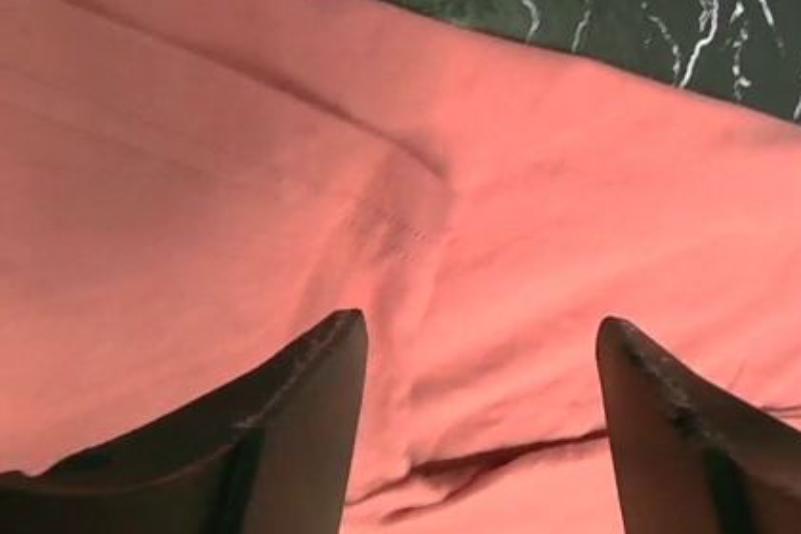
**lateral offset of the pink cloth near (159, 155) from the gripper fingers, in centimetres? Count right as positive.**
-7.2

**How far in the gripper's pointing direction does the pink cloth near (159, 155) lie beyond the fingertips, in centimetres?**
3.7

